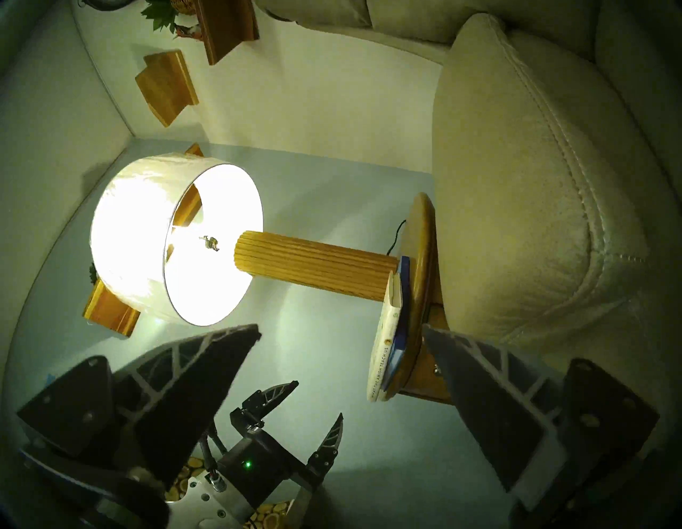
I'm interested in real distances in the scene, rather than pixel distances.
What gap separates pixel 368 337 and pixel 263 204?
0.806 m

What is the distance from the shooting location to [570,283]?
0.336 feet

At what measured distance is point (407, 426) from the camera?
0.777 m

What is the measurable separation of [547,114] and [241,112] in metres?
1.480

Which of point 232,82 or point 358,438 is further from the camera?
point 232,82

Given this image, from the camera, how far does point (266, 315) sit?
38.42 inches

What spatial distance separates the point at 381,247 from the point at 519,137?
3.254 ft

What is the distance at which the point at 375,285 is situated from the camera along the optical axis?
2.021ft

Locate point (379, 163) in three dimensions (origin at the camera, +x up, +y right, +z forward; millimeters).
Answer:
(510, 227, 1367)

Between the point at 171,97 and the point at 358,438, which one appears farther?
the point at 171,97

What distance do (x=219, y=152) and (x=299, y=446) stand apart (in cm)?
153.3

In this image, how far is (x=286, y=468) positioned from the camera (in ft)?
0.889

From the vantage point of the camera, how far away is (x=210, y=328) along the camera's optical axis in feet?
3.093

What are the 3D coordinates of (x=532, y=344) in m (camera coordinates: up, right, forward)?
(-0.055, 0.126, 0.150)

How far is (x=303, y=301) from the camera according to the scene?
1001mm

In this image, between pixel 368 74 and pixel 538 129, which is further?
pixel 368 74

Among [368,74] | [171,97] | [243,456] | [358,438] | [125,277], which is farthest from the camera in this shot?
[171,97]

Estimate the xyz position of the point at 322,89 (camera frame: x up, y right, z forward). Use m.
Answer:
(0.747, -0.066, 1.087)

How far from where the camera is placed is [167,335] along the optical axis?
94.1 centimetres

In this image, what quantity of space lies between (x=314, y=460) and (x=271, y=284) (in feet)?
2.627

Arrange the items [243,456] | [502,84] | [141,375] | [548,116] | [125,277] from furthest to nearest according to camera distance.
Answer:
[125,277]
[243,456]
[502,84]
[548,116]
[141,375]

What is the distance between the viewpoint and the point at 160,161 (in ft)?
1.967

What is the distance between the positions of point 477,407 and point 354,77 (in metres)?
1.226
